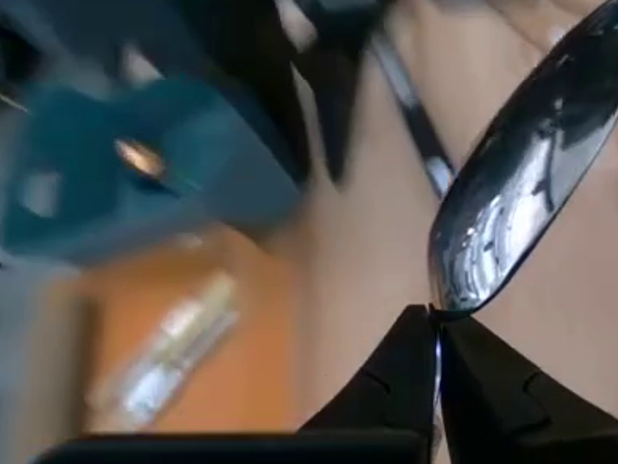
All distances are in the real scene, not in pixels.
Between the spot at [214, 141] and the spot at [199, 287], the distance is 15.8 cm.
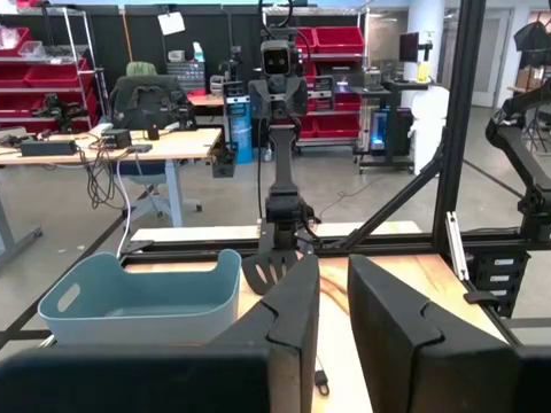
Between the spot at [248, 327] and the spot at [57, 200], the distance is 422.8 cm.
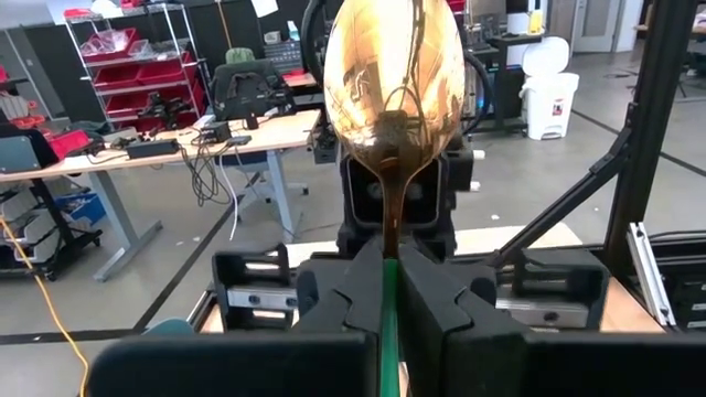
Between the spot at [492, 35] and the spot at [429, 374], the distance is 432.2 cm.
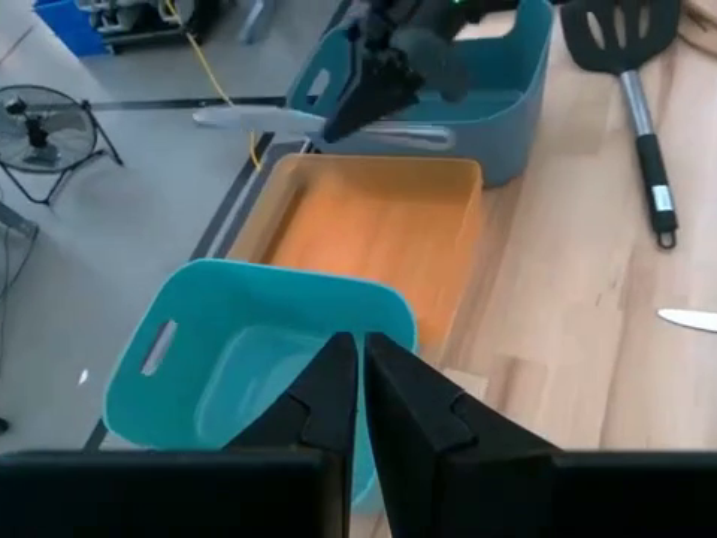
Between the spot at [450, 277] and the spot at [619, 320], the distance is 14.9 cm.
